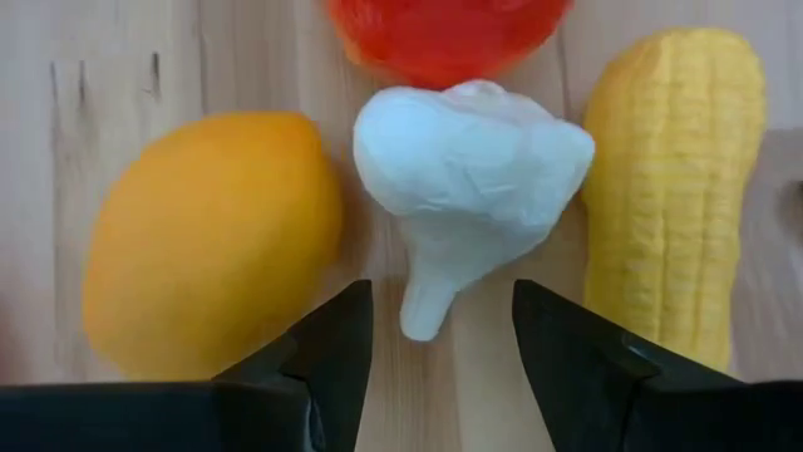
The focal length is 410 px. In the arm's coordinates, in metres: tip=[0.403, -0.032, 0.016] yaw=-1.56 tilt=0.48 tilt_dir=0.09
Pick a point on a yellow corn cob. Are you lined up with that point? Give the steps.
Yellow corn cob: pixel (670, 188)
Spot straight below the gripper: (442, 301)
Offset right in the picture ≈ 0.053 m
Offset up in the picture ≈ 0.027 m
Picture right, in the arm's axes = (cos(yaw), sin(yaw)) = (cos(-1.56), sin(-1.56)) = (0.011, -1.000)
Picture up, in the arm's axes = (-sin(yaw), cos(yaw)) = (1.000, 0.011)
Move = offset right × picture right + offset up × picture up = 0.053 × (0.011, -1.000) + 0.027 × (1.000, 0.011) = (0.028, -0.053) m
Goal = tip + move = (0.403, -0.032) + (0.028, -0.053) = (0.431, -0.085) m
Distance to move = √(0.028² + (-0.053)²) = 0.060 m
Lined up (within 0.02 m)? 0.060 ≥ 0.02, so no
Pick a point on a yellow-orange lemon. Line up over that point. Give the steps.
Yellow-orange lemon: pixel (206, 239)
Spot straight below the gripper: (442, 301)
Offset right in the picture ≈ -0.051 m
Offset up in the picture ≈ 0.015 m
Picture right, in the arm's axes = (cos(yaw), sin(yaw)) = (cos(-1.56), sin(-1.56)) = (0.011, -1.000)
Picture up, in the arm's axes = (-sin(yaw), cos(yaw)) = (1.000, 0.011)
Move = offset right × picture right + offset up × picture up = -0.051 × (0.011, -1.000) + 0.015 × (1.000, 0.011) = (0.014, 0.051) m
Goal = tip + move = (0.403, -0.032) + (0.014, 0.051) = (0.417, 0.019) m
Distance to move = √(0.014² + 0.051²) = 0.053 m
Lined up before moving (within 0.02 m)? 0.053 ≥ 0.02, so no
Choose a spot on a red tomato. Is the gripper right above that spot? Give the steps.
Red tomato: pixel (438, 30)
Spot straight below the gripper: (442, 301)
Offset right in the picture ≈ -0.001 m
Offset up in the picture ≈ 0.061 m
Picture right, in the arm's axes = (cos(yaw), sin(yaw)) = (cos(-1.56), sin(-1.56)) = (0.011, -1.000)
Picture up, in the arm's axes = (-sin(yaw), cos(yaw)) = (1.000, 0.011)
Move = offset right × picture right + offset up × picture up = -0.001 × (0.011, -1.000) + 0.061 × (1.000, 0.011) = (0.061, 0.002) m
Goal = tip + move = (0.403, -0.032) + (0.061, 0.002) = (0.464, -0.030) m
Distance to move = √(0.061² + 0.002²) = 0.061 m
Lined up (within 0.02 m)? 0.061 ≥ 0.02, so no
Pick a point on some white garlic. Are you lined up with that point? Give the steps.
White garlic: pixel (471, 176)
Spot straight below the gripper: (442, 301)
Offset right in the picture ≈ 0.004 m
Offset up in the picture ≈ 0.026 m
Picture right, in the arm's axes = (cos(yaw), sin(yaw)) = (cos(-1.56), sin(-1.56)) = (0.011, -1.000)
Picture up, in the arm's axes = (-sin(yaw), cos(yaw)) = (1.000, 0.011)
Move = offset right × picture right + offset up × picture up = 0.004 × (0.011, -1.000) + 0.026 × (1.000, 0.011) = (0.026, -0.004) m
Goal = tip + move = (0.403, -0.032) + (0.026, -0.004) = (0.429, -0.036) m
Distance to move = √(0.026² + (-0.004)²) = 0.026 m
Lined up (within 0.02 m)? 0.026 ≥ 0.02, so no
